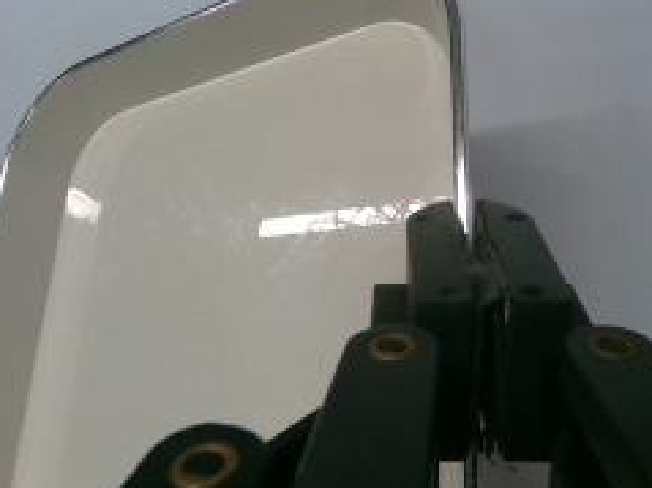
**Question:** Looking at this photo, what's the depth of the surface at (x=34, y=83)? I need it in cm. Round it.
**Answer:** around 36 cm

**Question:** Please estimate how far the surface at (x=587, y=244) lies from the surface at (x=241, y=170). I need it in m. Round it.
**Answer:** around 0.10 m

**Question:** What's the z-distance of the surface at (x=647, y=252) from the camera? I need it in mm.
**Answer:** around 143 mm

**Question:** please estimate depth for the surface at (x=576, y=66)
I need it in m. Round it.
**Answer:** around 0.17 m

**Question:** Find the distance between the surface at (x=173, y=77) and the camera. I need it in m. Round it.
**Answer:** around 0.19 m

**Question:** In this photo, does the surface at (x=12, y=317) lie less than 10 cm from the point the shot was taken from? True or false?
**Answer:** false

